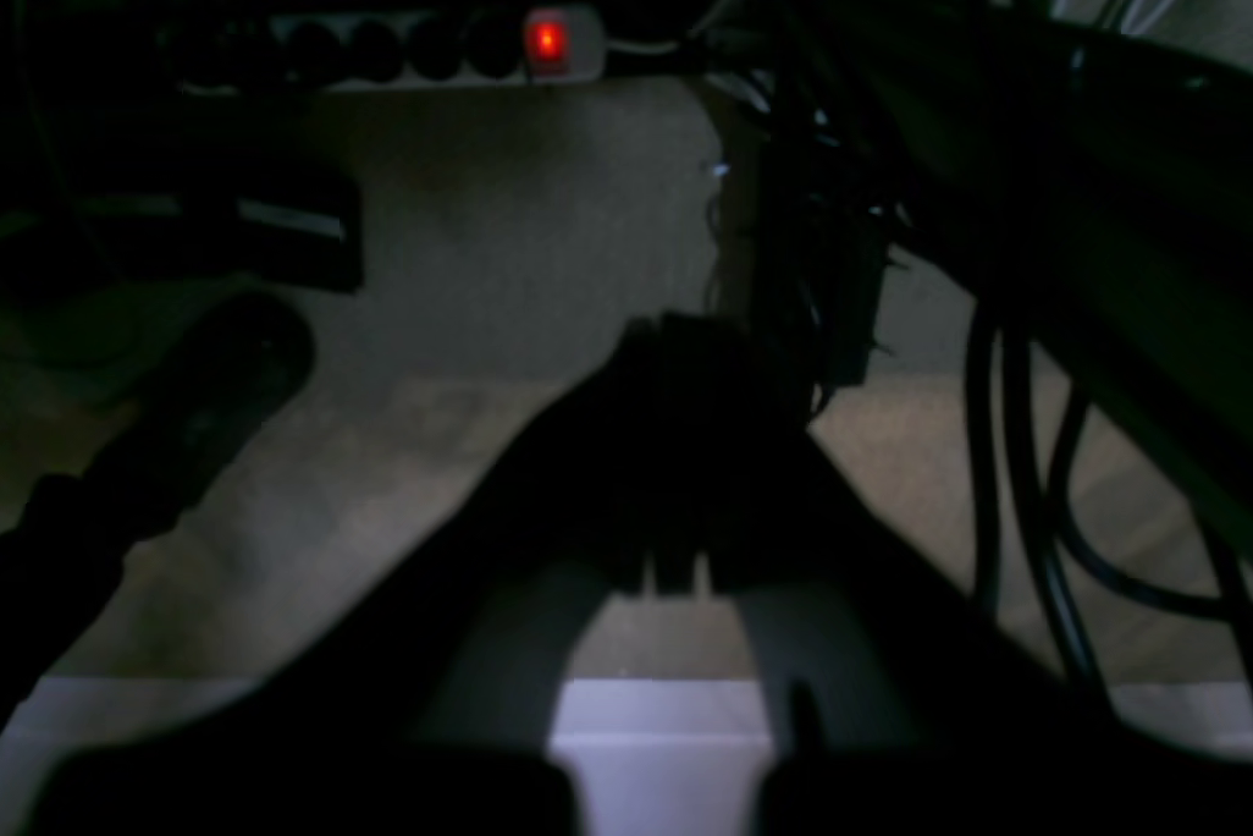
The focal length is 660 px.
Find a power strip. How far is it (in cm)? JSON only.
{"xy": [445, 47], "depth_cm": 46.8}
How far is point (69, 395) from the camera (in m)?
0.785
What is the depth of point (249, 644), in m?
1.047
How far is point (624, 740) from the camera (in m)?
1.104
